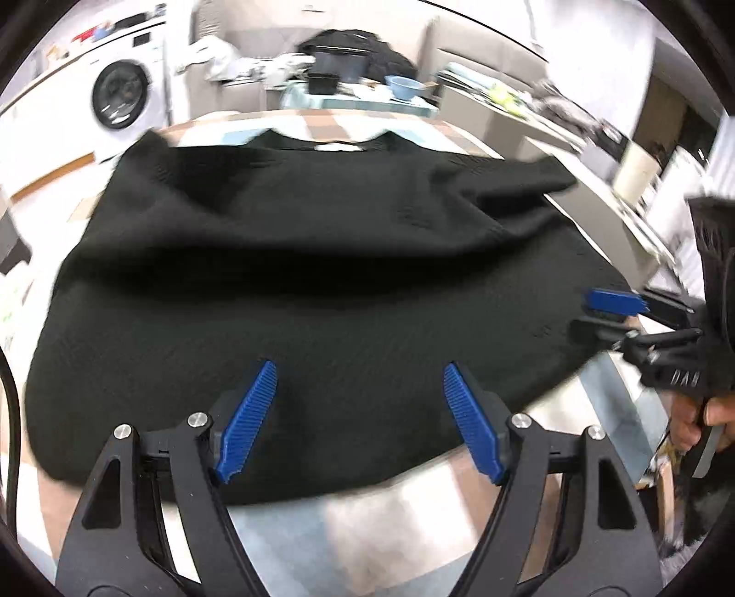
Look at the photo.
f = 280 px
**Question:** Using depth, how far is pixel [313, 402] from the table near [404, 514], in cm? No need to be exact. Reply in plain English.
**Answer:** Approximately 8 centimetres.

**Question:** I want to know how far pixel [278, 102] is from the camera. Use cm. No need to be exact. Reply in plain English.
**Answer:** 172 centimetres.

**Question:** Estimate depth: the table near [404, 514]. Use cm. No need to be exact. Reply in plain English.
**Answer:** Approximately 11 centimetres.

**Question:** Work out which of pixel [294, 320] and pixel [423, 399] is closer to the camera. Reply in plain English.
**Answer:** Pixel [423, 399] is in front.

**Question:** From where the camera stands, is pixel [269, 290] or pixel [434, 430] closer? Reply in plain English.
**Answer:** Going with pixel [434, 430].

